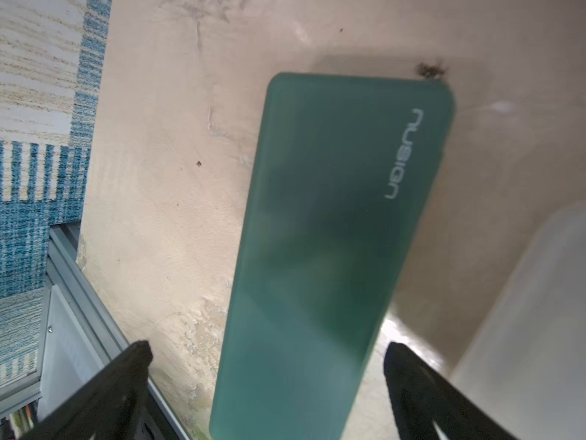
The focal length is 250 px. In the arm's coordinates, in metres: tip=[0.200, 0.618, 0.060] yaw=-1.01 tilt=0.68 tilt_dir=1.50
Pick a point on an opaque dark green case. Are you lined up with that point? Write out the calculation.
Opaque dark green case: at (353, 135)
Spot straight below the gripper: (290, 337)
Offset right in the image ≈ 0.025 m
Offset up in the image ≈ 0.078 m
Image right, in the arm's axes = (cos(yaw), sin(yaw)) = (cos(-1.01), sin(-1.01)) = (0.532, -0.847)
Image up, in the arm's axes = (-sin(yaw), cos(yaw)) = (0.847, 0.532)
Move = offset right × image right + offset up × image up = 0.025 × (0.532, -0.847) + 0.078 × (0.847, 0.532) = (0.079, 0.020) m
New position = tip + move = (0.200, 0.618) + (0.079, 0.020) = (0.279, 0.638) m
Distance to move = √(0.079² + 0.020²) = 0.081 m
Lined up (within 0.02 m)? 0.081 ≥ 0.02, so no
